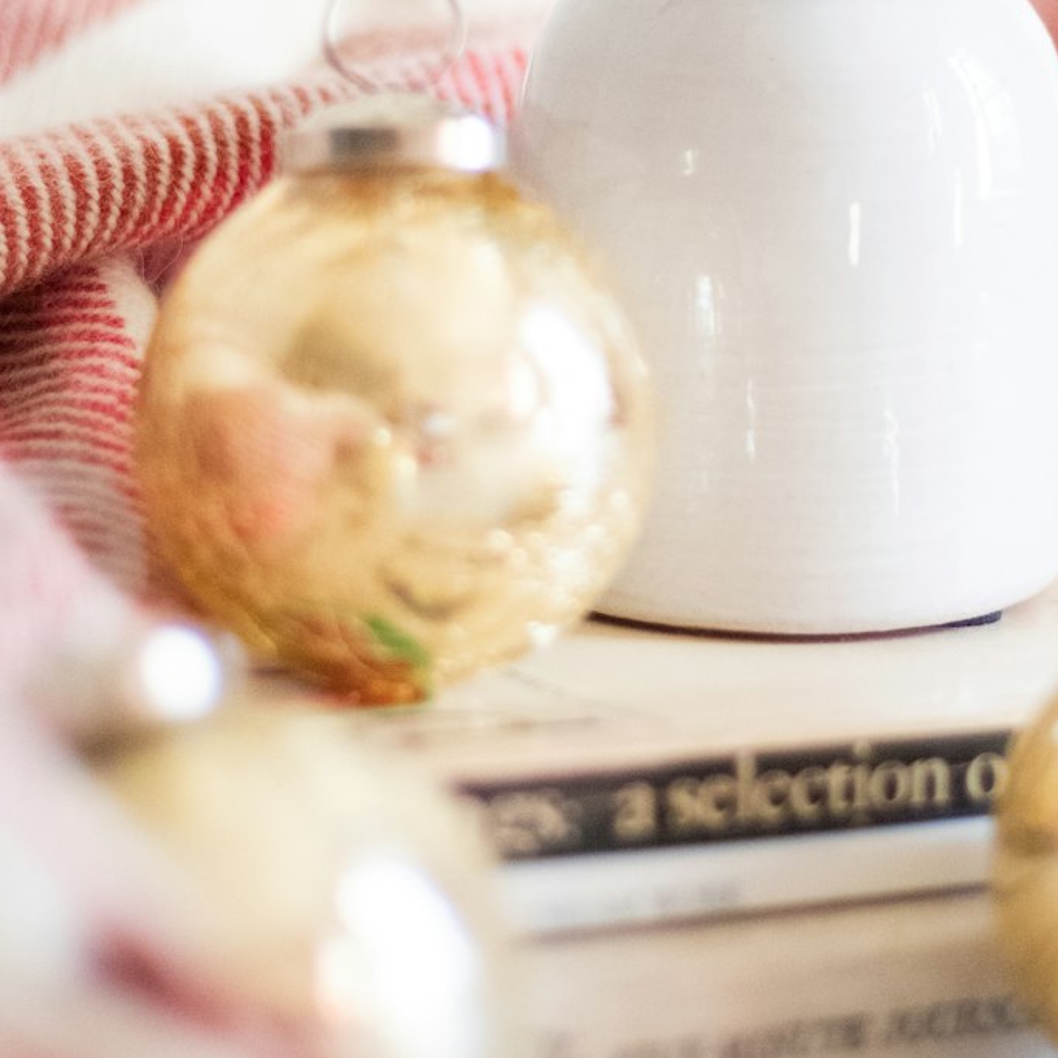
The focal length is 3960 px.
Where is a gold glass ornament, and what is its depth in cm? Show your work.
Pixel: (394, 412)
Edges: (384, 700), (398, 96)
Size in pixels = √((398 - 384)² + (700 - 96)²) = 604 px
Actual size ≈ 9.4 cm
Depth = focal length · actual size / size in pixels = 3960 · 9.4 / 604 = 61.6 cm
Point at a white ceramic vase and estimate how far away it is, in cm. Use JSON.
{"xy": [824, 254], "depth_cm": 67.8}
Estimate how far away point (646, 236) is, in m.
0.684
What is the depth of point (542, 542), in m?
0.621
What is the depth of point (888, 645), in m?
0.683
